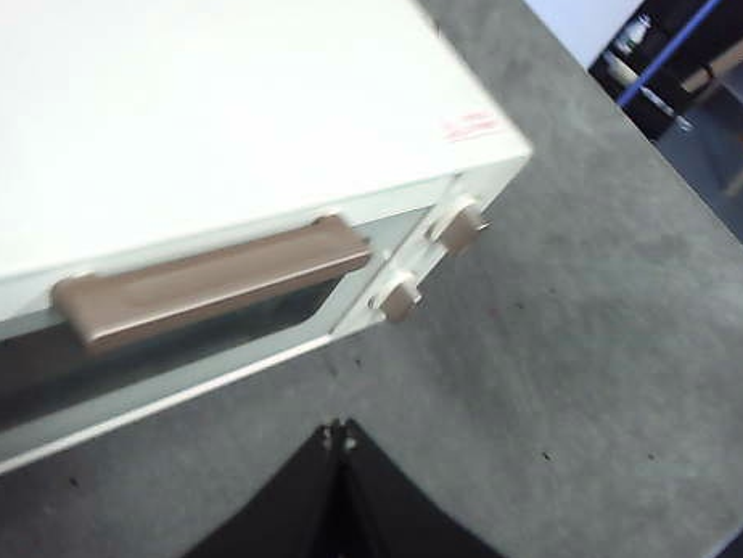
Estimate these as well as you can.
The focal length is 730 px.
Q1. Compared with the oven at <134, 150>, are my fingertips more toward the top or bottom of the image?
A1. Bottom

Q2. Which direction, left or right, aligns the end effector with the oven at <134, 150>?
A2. Left

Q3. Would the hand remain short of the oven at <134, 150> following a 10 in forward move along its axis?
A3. No

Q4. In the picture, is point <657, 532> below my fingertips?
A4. Yes

